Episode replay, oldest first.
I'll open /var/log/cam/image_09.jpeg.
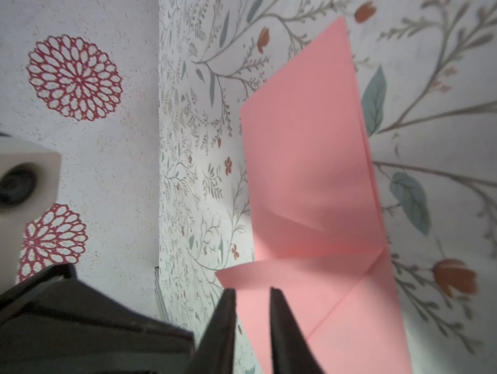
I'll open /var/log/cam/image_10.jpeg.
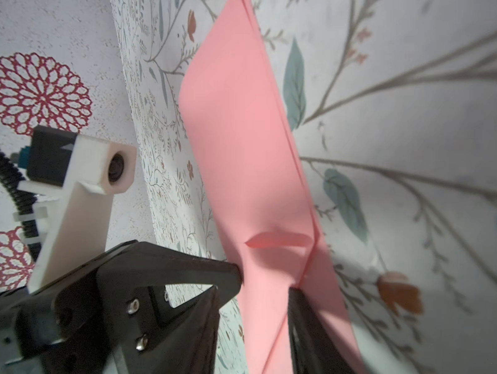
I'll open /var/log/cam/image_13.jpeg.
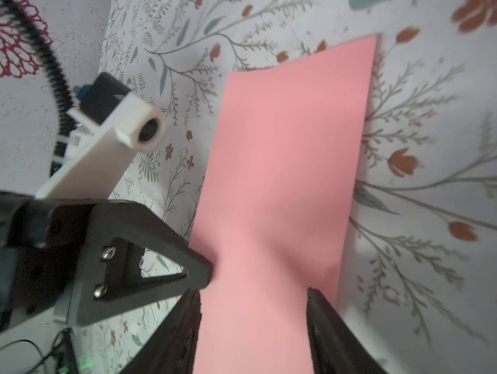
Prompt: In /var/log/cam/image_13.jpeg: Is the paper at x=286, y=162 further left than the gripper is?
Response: Nope

